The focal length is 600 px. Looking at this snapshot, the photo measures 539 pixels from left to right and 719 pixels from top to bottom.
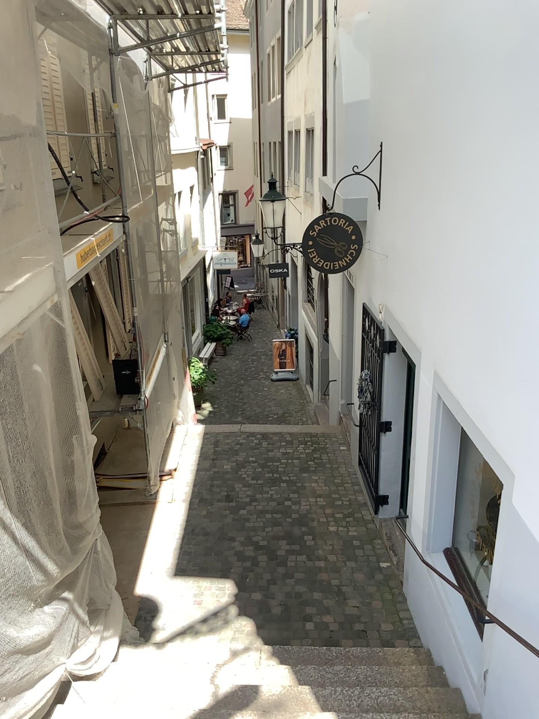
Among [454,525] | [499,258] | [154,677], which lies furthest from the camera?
[454,525]

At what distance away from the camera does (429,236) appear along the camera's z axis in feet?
12.8

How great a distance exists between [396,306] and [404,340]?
1.03ft

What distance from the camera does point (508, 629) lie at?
110 inches

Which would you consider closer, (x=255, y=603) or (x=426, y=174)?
(x=426, y=174)

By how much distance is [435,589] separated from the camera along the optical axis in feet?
13.9

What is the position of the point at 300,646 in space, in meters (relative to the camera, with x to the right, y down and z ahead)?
(0.22, 2.12, 4.39)

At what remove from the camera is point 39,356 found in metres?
3.14

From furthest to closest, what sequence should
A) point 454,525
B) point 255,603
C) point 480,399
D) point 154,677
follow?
point 255,603, point 454,525, point 154,677, point 480,399

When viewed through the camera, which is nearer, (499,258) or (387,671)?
(499,258)

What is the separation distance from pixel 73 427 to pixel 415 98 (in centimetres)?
319

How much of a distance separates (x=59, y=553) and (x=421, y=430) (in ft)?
8.81

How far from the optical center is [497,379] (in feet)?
9.53

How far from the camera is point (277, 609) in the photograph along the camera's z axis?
4.85m

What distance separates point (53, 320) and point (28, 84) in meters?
1.21

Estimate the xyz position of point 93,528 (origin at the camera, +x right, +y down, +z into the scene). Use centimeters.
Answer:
(-130, 124, 436)

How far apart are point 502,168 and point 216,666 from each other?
3495 millimetres

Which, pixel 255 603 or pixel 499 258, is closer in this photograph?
pixel 499 258

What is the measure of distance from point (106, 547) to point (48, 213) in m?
2.62

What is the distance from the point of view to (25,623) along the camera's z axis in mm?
2799

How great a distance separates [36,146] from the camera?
9.80 ft

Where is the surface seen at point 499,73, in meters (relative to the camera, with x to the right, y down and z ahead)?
(1.03, -1.28, 2.69)

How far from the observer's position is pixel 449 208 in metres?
3.48
